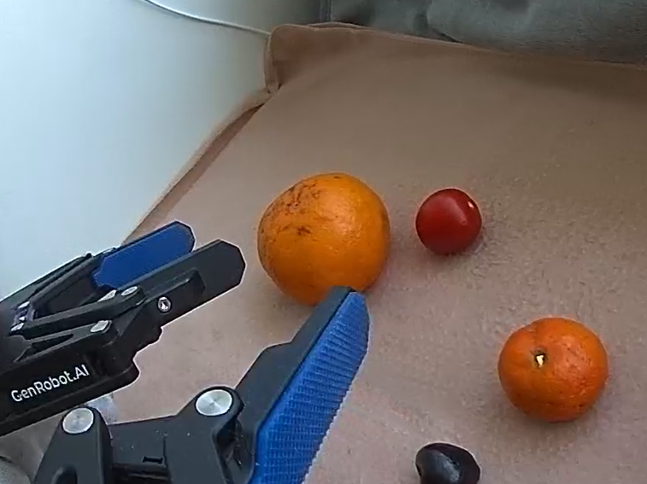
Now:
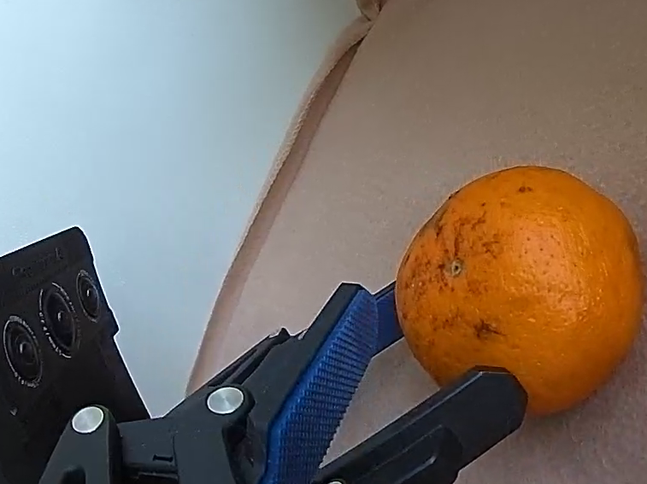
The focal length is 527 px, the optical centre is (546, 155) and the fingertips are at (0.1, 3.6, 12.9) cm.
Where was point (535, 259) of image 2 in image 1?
[333, 203]
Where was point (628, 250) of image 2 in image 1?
[381, 218]
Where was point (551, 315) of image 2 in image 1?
[335, 228]
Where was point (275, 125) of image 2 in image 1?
[187, 145]
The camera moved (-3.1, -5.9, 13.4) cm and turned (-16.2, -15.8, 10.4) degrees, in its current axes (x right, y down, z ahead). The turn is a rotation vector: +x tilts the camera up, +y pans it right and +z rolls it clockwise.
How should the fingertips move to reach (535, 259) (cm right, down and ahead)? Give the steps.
Same point in image 1: (333, 203)
Lens distortion: large, but it has little effect on this depth
Corrected for the turn = (333, 203) rotated by (16.2, 15.8, -10.4) degrees = (486, 77)
Parallax in y = 77 - 259 = -182 px
Pixels from centre = 77 - 155 = -78 px
Depth = (focal length × move down - pixels from centre × move ahead) / parallax = (527 × (-5.9) - (-78) × 13.4) / (-182) = (-3109.3 - (-1045.2)) / (-182) = -2064.1 / (-182) = 11.3 cm
Right of the camera = (x - centre x) × depth / focal length = (535 - 546) × 11.3 / 527 = -0.2 cm
Down from the camera = (y - centre y) × depth / focal length = (259 - 155) × 11.3 / 527 = 2.2 cm
From the fingertips = (right, down, depth) - fingertips = (-0.2, 2.2, 11.3) - (0.1, 3.6, 12.9) = (-0.3, -1.4, -1.6) cm
Between the fingers? maybe
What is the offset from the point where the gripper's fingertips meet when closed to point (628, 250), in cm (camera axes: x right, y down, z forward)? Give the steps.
Same point in image 1: (381, 218)
Lens distortion: small
Corrected for the turn = (381, 218) rotated by (16.2, 15.8, -10.4) degrees = (531, 83)
Parallax in y = 83 - 250 = -167 px
Pixels from centre = 83 - 155 = -72 px
Depth = (focal length × move down - pixels from centre × move ahead) / parallax = (527 × (-5.9) - (-72) × 13.4) / (-167) = (-3109.3 - (-964.8)) / (-167) = -2144.5 / (-167) = 12.8 cm
Right of the camera = (x - centre x) × depth / focal length = (628 - 546) × 12.8 / 527 = 2.0 cm
Down from the camera = (y - centre y) × depth / focal length = (250 - 155) × 12.8 / 527 = 2.3 cm
From the fingertips = (right, down, depth) - fingertips = (2.0, 2.3, 12.8) - (0.1, 3.6, 12.9) = (1.9, -1.3, -0.1) cm
Between the fingers? maybe
